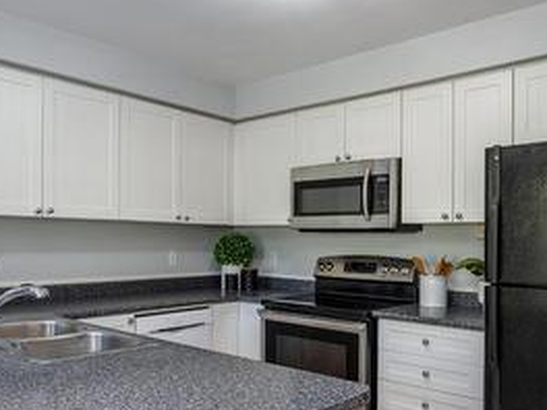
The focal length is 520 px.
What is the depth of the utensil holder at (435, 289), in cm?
288.9
